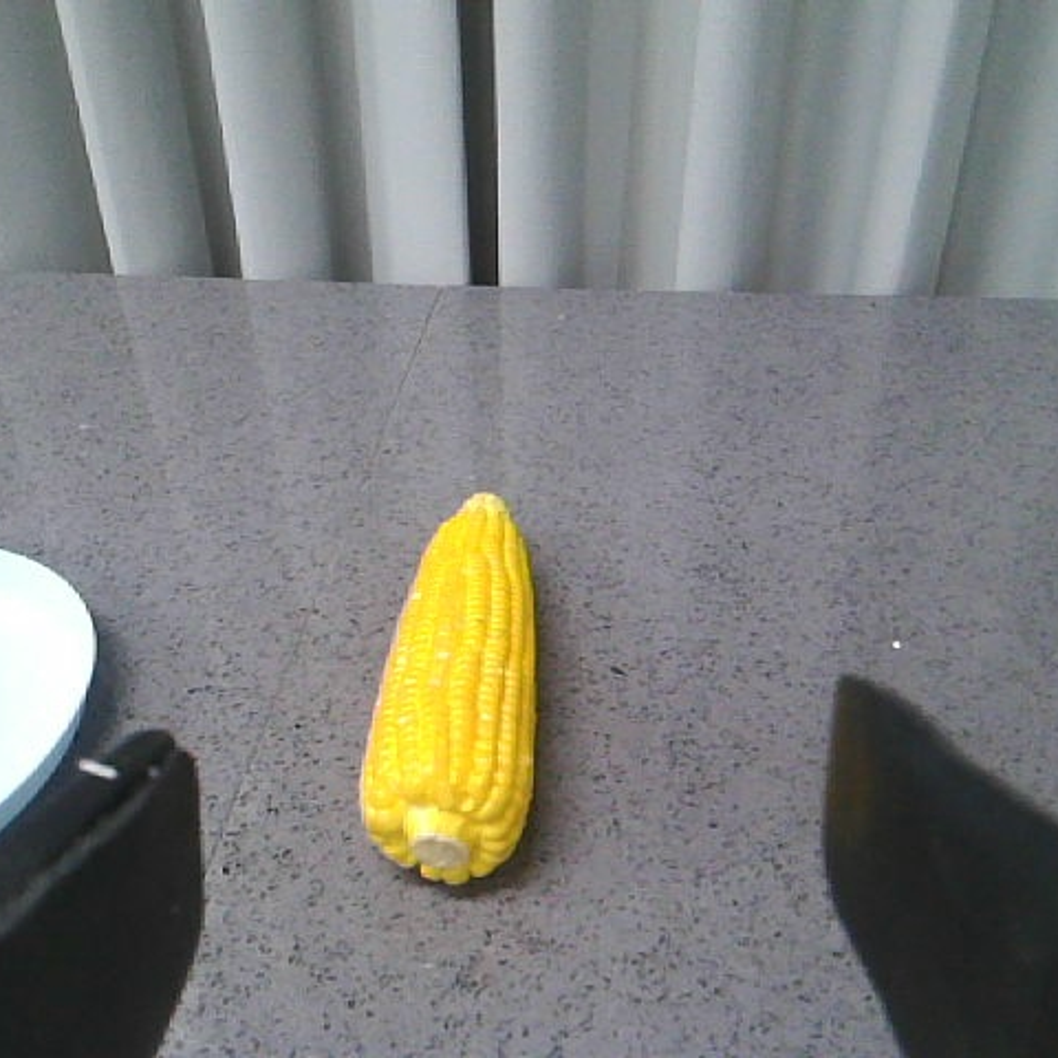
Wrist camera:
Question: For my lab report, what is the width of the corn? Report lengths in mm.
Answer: Roughly 49 mm.

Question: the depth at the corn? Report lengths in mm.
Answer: It's roughly 309 mm from the lens.

